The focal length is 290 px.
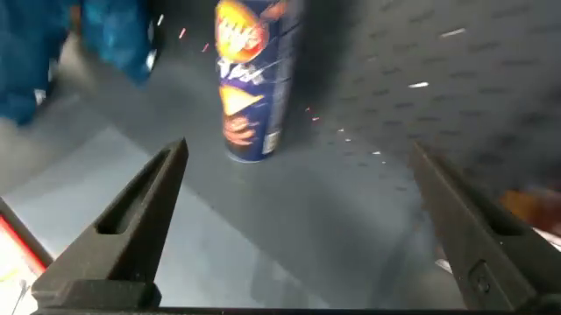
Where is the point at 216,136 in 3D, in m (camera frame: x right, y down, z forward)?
(-0.085, -0.025, 0.395)

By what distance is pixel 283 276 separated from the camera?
0.291 m

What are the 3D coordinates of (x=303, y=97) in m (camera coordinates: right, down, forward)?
(0.029, -0.069, 0.344)

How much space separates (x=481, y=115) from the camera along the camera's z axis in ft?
0.757

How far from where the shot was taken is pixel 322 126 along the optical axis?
35.0 centimetres

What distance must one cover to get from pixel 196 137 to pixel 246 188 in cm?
10.5

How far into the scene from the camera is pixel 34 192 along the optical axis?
314 millimetres

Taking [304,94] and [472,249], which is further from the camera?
[304,94]

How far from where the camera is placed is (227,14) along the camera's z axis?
21.7 centimetres

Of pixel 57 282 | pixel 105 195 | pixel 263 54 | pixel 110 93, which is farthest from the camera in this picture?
pixel 110 93

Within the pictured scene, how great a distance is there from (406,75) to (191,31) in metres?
0.298

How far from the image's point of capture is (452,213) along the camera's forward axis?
90mm

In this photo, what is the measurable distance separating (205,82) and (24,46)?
0.215 meters

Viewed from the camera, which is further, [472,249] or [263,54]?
[263,54]

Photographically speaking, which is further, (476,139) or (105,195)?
(105,195)

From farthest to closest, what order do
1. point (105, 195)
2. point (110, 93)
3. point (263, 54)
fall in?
point (110, 93)
point (105, 195)
point (263, 54)

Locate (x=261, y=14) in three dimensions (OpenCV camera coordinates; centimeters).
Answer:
(-1.3, -10.2, 20.9)

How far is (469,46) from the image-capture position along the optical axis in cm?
20.8

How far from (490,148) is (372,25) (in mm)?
143

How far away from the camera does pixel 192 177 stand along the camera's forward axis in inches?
13.79

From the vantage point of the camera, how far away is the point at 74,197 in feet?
1.039

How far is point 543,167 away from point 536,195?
22mm

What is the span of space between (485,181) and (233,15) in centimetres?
25.8
